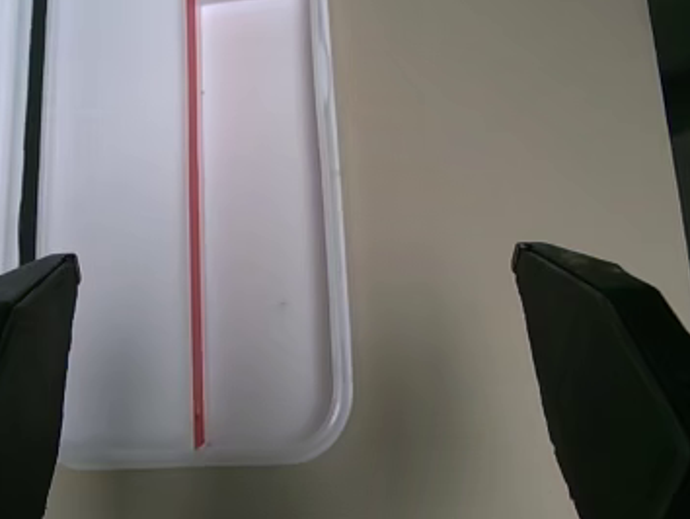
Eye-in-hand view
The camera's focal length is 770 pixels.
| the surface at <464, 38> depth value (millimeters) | 223 |
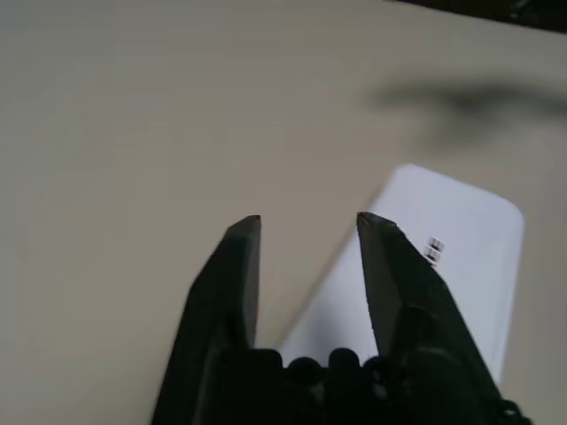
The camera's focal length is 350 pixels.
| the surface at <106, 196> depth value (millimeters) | 234 |
